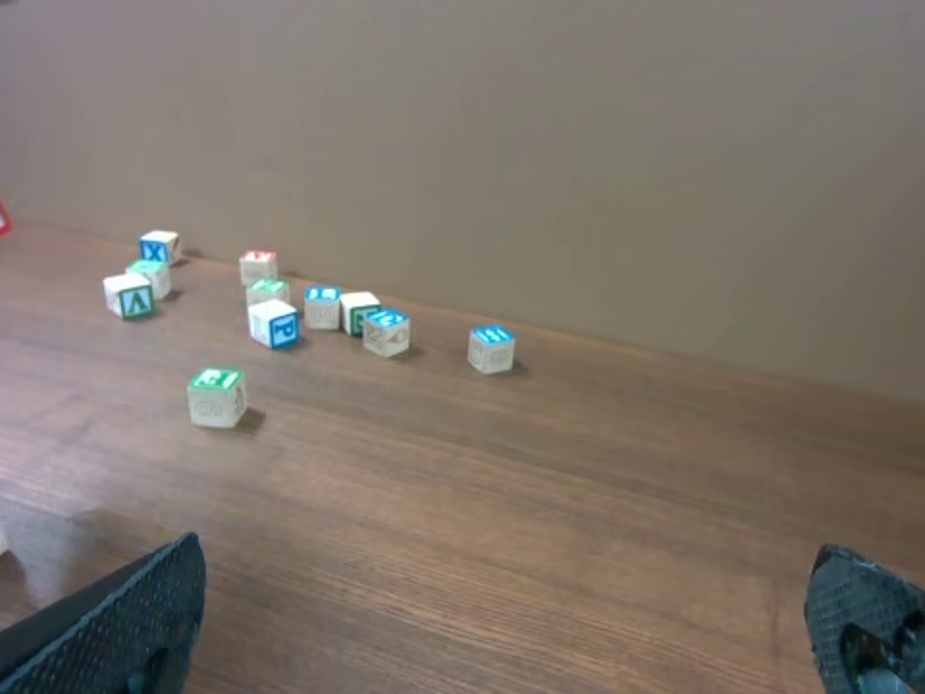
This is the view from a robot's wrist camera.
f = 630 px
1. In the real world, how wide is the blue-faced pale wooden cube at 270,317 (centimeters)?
About 4.1 centimeters.
